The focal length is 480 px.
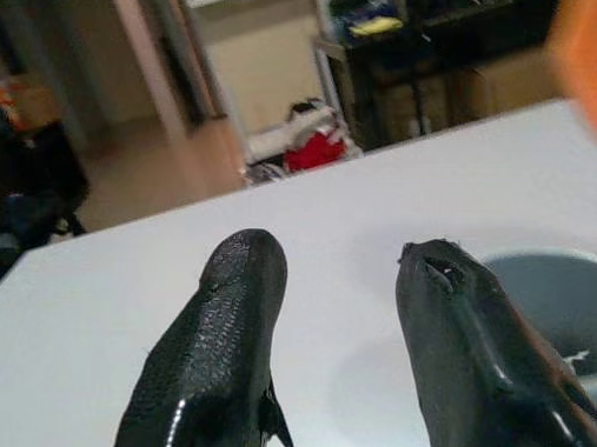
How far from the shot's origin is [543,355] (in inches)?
2.57

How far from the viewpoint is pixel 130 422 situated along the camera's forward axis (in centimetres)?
6.3

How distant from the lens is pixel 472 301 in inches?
2.73

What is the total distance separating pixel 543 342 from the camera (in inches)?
2.68

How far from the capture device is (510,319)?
0.220 feet
